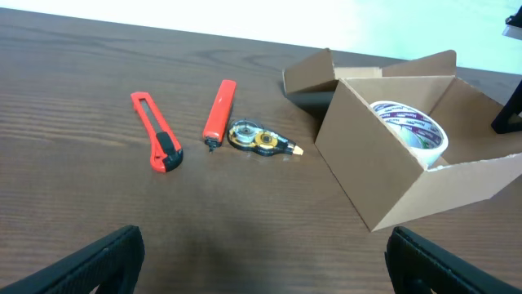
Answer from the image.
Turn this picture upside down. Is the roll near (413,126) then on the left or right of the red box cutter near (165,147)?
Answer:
left
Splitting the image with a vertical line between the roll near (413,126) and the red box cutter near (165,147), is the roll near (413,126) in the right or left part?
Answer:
right
